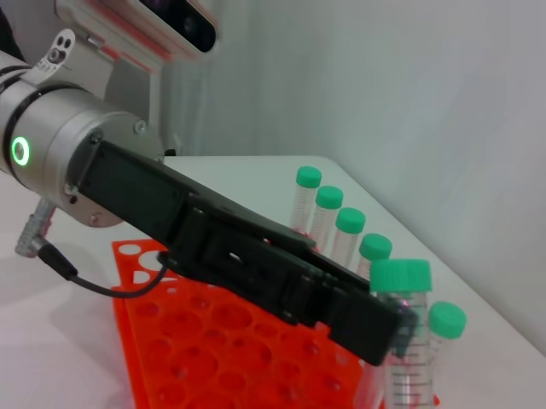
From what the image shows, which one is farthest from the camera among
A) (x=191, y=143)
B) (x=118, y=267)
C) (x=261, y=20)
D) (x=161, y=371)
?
(x=191, y=143)

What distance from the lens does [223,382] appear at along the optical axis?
343mm

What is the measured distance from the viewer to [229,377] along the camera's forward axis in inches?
13.64

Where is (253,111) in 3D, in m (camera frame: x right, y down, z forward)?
(-0.048, -0.183, 0.995)

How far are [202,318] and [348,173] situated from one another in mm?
401

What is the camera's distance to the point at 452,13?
0.536m

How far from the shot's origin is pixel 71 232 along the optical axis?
49.3cm

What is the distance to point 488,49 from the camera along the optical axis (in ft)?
1.638

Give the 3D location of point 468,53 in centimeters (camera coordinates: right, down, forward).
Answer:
(19.0, -15.3, 52.1)

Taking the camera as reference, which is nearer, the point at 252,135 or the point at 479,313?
the point at 479,313

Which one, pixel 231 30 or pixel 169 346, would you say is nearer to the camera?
pixel 169 346

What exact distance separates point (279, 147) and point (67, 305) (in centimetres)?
55.7

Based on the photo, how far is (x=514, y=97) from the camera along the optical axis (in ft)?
1.562

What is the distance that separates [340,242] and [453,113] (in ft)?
0.818

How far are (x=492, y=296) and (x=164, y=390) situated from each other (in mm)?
339

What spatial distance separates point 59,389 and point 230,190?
0.319 metres

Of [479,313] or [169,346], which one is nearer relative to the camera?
[169,346]

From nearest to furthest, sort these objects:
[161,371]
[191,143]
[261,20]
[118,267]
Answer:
[161,371]
[118,267]
[261,20]
[191,143]

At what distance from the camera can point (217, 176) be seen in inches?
25.13

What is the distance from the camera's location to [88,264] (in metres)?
0.457

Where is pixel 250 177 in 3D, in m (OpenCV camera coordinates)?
(-0.036, -0.036, 0.658)

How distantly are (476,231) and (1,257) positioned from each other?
44.3cm

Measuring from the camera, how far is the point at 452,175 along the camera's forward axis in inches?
21.69
